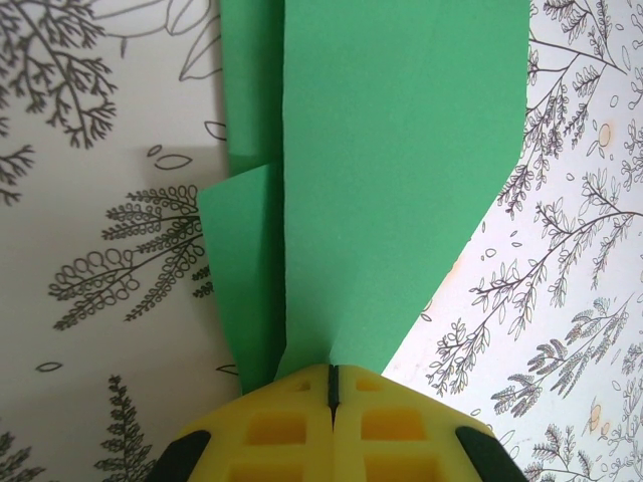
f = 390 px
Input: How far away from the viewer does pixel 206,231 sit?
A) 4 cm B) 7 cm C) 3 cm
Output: B
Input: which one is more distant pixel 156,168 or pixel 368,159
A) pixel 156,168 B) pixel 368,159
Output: B
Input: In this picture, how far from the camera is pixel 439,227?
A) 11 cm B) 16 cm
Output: A
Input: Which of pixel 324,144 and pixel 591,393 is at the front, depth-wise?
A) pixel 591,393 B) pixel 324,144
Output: B
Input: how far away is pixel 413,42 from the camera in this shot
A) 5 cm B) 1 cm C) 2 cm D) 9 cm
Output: D
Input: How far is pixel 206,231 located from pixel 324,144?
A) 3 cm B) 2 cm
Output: A
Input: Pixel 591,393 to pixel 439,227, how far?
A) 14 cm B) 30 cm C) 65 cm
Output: A
